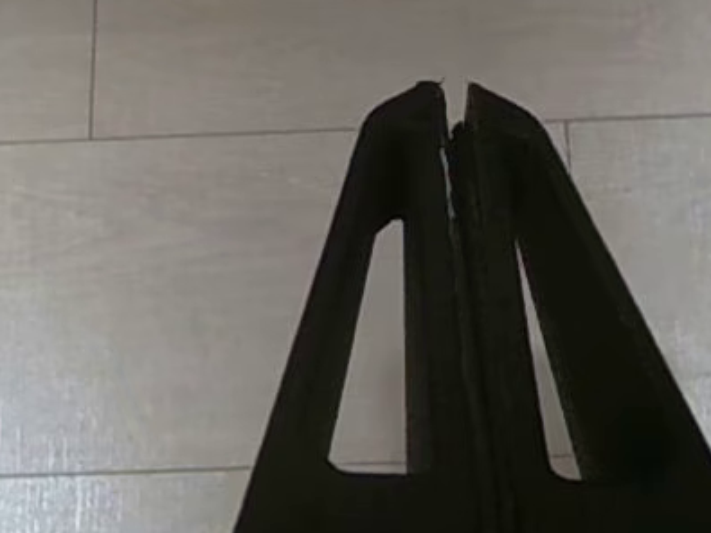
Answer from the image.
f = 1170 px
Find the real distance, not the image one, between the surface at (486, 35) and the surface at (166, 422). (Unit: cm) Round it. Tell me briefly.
30 centimeters or so.
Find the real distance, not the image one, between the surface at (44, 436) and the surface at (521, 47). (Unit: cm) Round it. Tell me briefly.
36 centimeters or so.
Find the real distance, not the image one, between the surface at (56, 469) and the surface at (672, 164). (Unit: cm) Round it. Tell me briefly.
40 centimeters or so.
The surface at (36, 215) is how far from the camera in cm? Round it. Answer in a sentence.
The depth is 70 centimeters.
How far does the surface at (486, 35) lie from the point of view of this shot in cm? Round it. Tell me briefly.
Estimated at 72 centimeters.
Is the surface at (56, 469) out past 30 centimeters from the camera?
yes
